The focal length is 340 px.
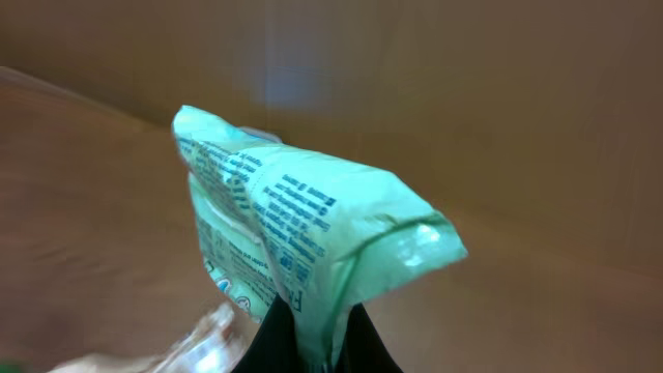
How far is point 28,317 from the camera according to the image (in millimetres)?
424

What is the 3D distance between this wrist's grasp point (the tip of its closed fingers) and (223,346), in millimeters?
400

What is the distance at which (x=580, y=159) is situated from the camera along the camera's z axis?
16.16 inches

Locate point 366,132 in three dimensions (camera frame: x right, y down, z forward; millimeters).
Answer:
(54, -75, 482)

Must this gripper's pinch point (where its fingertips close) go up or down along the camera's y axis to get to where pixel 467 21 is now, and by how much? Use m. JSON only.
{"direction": "up", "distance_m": 0.193}

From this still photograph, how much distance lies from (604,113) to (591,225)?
22.0 cm

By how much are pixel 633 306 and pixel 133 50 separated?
35.26 inches

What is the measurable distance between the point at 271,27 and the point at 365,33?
0.366ft

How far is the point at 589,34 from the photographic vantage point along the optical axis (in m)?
0.30

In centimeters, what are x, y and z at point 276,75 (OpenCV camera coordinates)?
(-7.0, -14.6, 44.8)

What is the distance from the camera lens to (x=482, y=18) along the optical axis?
31.9cm

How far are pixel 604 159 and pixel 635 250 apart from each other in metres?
0.23

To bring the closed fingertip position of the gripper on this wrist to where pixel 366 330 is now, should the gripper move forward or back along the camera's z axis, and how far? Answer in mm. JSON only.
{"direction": "back", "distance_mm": 25}

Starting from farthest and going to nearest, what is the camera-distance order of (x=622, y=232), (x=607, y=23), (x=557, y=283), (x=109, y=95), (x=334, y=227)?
(x=109, y=95) → (x=557, y=283) → (x=622, y=232) → (x=607, y=23) → (x=334, y=227)

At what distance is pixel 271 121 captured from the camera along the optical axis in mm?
527

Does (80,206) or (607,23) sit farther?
(80,206)

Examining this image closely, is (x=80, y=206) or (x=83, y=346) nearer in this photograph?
(x=83, y=346)

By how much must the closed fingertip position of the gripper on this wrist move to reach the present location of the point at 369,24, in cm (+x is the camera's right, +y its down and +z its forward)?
(4.3, -20.4, 25.9)

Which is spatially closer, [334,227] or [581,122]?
[334,227]

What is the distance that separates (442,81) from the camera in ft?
1.25

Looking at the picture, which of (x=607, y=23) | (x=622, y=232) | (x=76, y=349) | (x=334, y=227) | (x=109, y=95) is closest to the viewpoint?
(x=334, y=227)

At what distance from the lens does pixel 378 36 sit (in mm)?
362

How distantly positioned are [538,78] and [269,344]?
0.39 m

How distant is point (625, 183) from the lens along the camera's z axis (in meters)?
0.42

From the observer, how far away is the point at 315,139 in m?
0.53

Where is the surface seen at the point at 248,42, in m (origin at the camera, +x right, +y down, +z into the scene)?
(-0.101, -0.178, 0.420)

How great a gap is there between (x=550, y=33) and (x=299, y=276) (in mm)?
356
